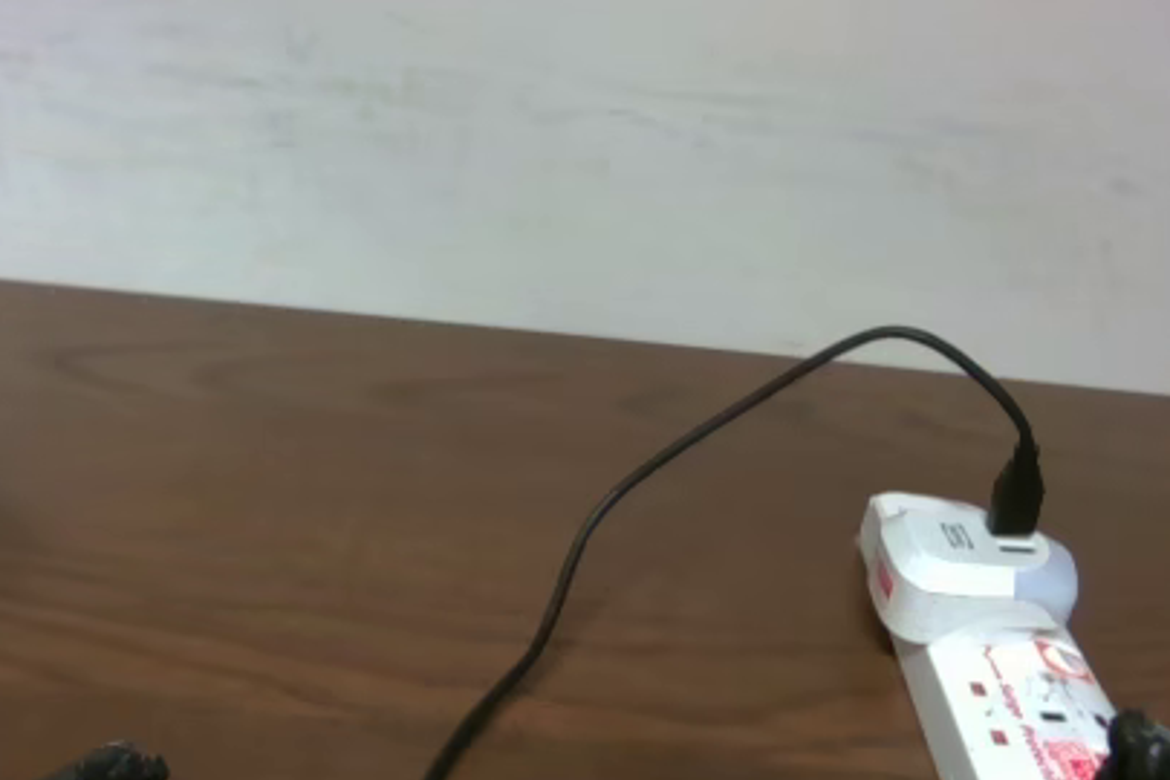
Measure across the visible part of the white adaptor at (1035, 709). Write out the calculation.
Actual span ≈ 6.4 cm
Edge pixels: (930, 744), (1100, 688)
Span in the image = √((1100 − 930)² + (744 − 688)²) = 179 px
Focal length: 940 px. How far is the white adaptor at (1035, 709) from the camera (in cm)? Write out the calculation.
Depth = focal length × actual span / span in the image = 940 × 6.4 / 179 = 33.6 cm
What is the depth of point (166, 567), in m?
0.379
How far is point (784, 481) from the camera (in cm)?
47.6
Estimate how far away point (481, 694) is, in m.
0.332
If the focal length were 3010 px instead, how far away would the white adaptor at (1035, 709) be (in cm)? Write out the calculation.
Depth = focal length × actual span / span in the image = 3010 × 6.4 / 179 = 107.6 cm
